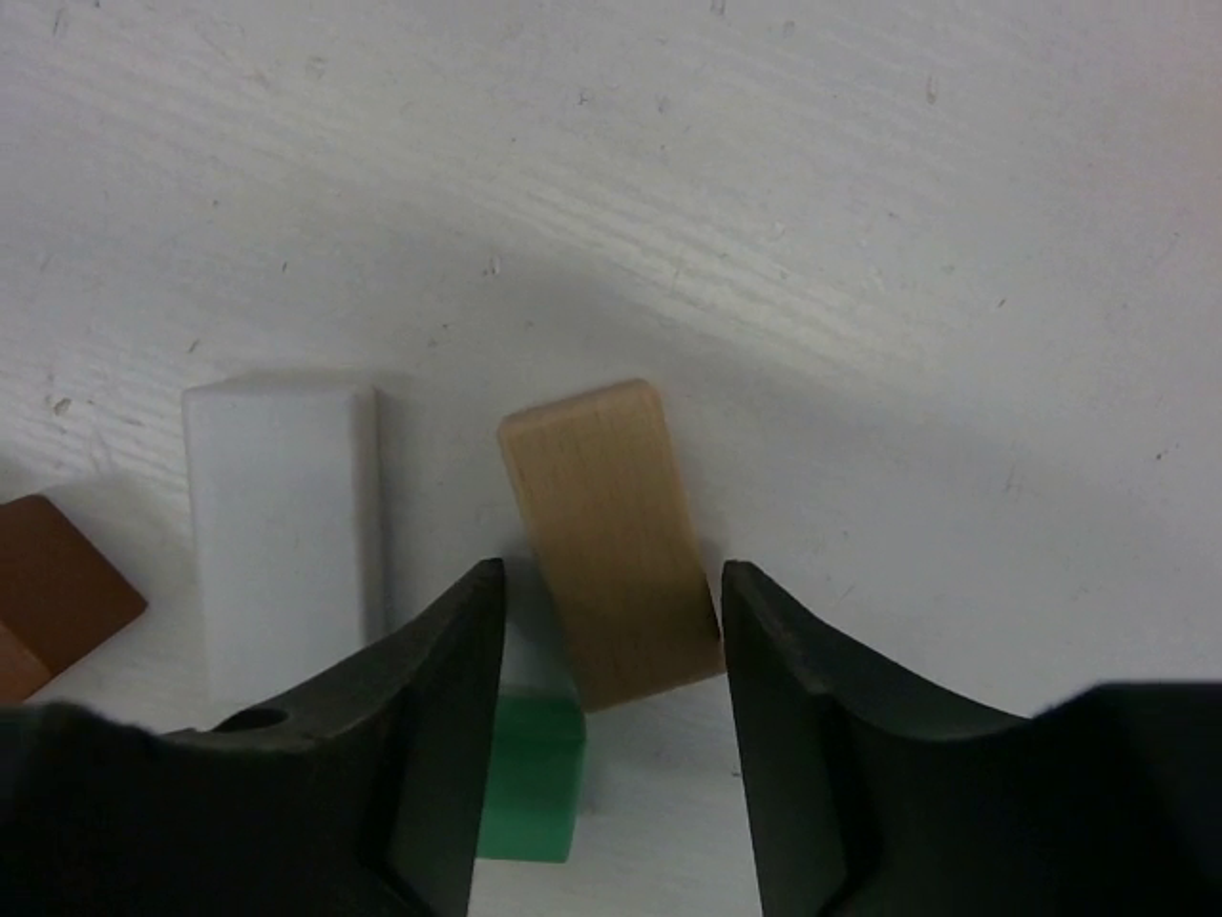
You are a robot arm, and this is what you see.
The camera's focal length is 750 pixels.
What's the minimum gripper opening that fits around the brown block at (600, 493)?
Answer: 2.9 cm
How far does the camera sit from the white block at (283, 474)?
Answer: 13.6 cm
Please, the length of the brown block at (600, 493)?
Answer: 6.0 cm
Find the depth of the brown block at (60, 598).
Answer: 13.1 cm
